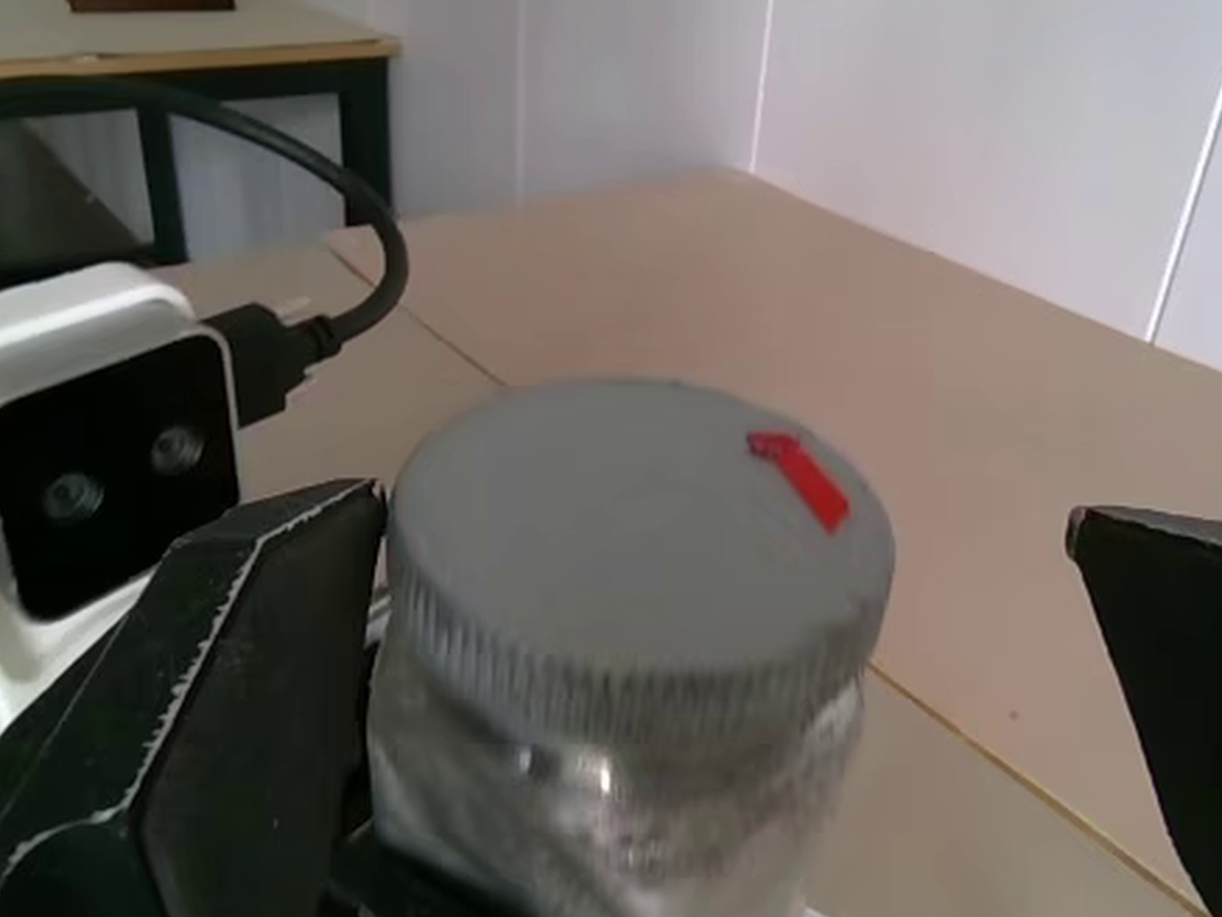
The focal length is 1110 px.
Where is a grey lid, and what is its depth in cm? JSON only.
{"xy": [613, 577], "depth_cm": 9.2}
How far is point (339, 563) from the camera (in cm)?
8.8
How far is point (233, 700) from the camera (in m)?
0.07
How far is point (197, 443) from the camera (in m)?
0.18
